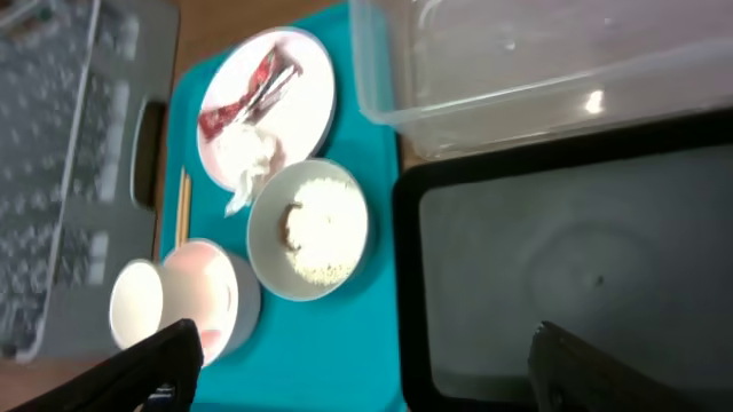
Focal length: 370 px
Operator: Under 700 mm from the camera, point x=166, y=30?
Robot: yes
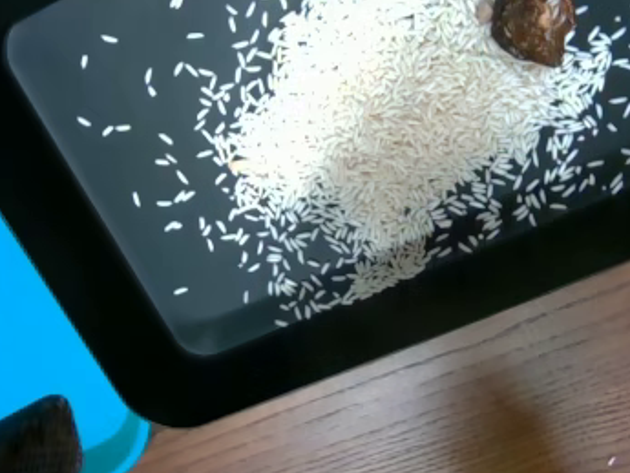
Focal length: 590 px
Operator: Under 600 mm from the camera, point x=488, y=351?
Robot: yes
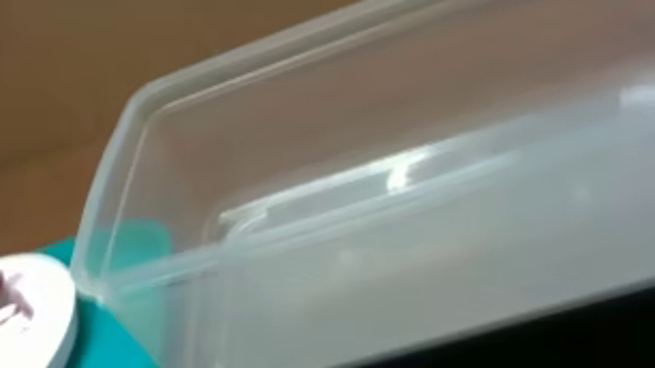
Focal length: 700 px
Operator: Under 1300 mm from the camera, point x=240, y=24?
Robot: yes
